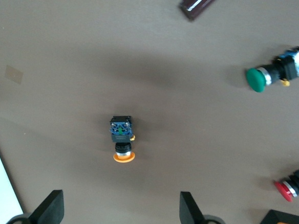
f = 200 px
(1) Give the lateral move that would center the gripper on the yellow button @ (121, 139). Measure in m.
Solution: left by 0.014
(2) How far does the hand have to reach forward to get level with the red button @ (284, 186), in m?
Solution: 0.186
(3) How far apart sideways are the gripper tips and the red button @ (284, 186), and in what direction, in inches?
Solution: right by 11.2
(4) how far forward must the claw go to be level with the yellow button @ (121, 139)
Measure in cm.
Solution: 17.8
